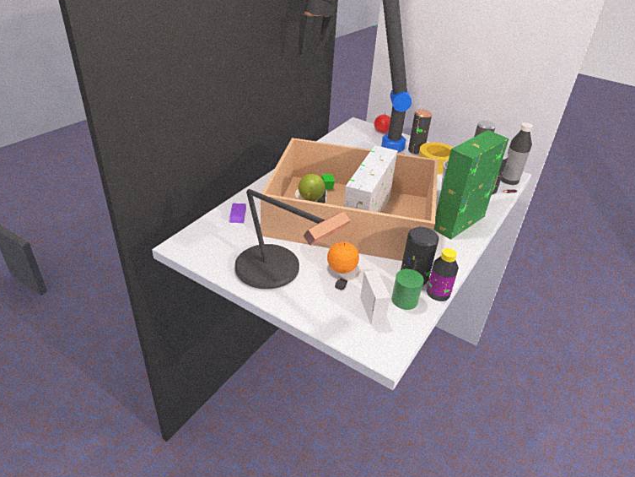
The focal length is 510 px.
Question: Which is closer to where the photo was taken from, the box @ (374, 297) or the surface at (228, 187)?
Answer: The box @ (374, 297).

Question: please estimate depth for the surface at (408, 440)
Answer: 185 cm.

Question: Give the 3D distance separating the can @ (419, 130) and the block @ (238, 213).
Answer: 64 cm.

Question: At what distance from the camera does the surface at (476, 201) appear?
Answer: 129 cm.

